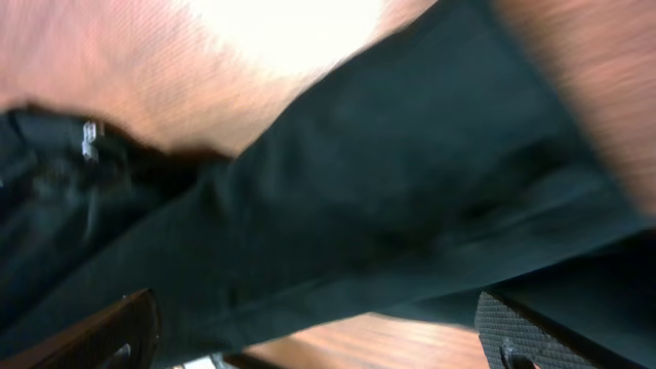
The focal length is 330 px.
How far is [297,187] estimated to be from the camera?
0.180 metres

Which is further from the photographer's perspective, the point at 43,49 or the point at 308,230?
the point at 43,49

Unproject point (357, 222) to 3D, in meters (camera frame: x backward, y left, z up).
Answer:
(-0.169, -0.016, -0.020)

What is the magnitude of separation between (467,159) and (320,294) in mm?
98

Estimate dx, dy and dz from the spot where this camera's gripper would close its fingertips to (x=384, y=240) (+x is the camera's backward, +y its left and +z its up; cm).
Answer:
(-6.6, -2.9, 0.7)

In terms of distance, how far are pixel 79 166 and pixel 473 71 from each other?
33.4 cm

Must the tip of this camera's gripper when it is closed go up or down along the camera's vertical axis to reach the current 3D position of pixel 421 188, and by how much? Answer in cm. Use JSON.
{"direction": "up", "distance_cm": 3.3}

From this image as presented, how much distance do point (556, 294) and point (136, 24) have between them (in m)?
0.255

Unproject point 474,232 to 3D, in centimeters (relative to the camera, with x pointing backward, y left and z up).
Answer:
(-13.0, -5.8, -1.9)

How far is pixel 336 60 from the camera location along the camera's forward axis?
14.7cm

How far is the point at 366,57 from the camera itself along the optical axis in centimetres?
13.6

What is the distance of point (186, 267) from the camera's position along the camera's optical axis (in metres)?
0.220

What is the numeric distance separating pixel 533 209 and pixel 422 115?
5.3 cm

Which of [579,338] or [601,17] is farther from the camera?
[601,17]

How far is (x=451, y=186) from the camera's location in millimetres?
142

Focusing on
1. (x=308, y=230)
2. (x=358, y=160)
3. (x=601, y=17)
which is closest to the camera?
(x=601, y=17)

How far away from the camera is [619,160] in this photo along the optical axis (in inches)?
4.50

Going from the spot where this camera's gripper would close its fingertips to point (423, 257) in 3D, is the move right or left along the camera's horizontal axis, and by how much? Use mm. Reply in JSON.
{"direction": "right", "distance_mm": 42}

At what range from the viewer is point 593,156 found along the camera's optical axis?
11.4 cm

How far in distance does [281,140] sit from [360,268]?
76 mm

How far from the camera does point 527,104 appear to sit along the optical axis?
11.4cm

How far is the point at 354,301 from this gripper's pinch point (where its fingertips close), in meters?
0.073

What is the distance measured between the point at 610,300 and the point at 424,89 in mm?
102

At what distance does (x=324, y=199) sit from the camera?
176 mm

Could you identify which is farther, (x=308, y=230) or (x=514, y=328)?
(x=308, y=230)

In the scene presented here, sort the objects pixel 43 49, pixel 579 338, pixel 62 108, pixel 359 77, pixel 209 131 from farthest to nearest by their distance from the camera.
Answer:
pixel 62 108
pixel 43 49
pixel 209 131
pixel 359 77
pixel 579 338

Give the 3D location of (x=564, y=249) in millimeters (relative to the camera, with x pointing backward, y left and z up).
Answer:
(-114, -82, -23)
